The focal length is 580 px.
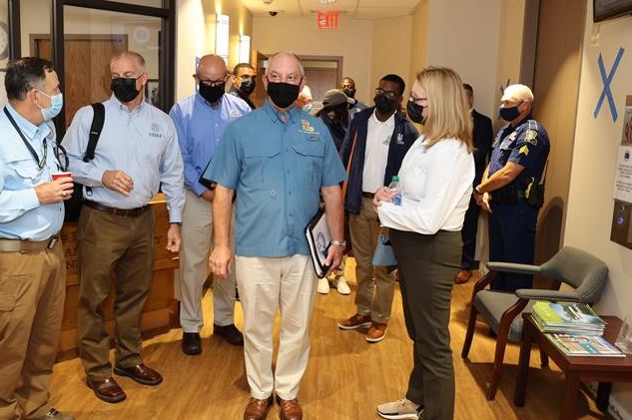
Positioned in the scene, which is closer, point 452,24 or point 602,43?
point 602,43

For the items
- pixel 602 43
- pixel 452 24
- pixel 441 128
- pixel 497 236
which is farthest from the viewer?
pixel 452 24

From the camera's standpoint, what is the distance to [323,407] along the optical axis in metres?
3.09

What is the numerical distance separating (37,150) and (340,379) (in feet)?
6.76

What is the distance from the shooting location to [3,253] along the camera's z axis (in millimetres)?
2349

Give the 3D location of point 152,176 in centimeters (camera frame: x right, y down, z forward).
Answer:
(-86, -18, 304)

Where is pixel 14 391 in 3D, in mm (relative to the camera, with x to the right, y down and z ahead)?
(-1366, 823, 2621)

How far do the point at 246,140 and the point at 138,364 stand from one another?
151cm

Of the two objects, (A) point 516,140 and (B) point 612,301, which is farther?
(A) point 516,140

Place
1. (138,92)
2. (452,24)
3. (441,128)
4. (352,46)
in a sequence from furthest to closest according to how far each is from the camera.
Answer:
(352,46) → (452,24) → (138,92) → (441,128)

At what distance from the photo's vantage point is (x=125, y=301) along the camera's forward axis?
3.17 meters

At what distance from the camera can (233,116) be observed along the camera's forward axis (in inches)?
144

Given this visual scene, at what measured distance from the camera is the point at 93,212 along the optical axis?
2925 millimetres

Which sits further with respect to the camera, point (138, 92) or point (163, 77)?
point (163, 77)

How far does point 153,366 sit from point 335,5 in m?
5.56

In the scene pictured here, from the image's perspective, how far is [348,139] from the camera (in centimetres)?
405

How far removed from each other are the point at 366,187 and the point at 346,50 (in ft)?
17.9

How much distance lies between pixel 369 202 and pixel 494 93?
3.27m

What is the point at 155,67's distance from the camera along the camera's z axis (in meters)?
4.86

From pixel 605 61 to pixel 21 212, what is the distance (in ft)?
10.5

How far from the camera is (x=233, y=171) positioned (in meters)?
2.65

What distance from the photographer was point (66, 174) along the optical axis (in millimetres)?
2392

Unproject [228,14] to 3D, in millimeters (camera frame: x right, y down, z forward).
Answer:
(-953, -2121, 6248)
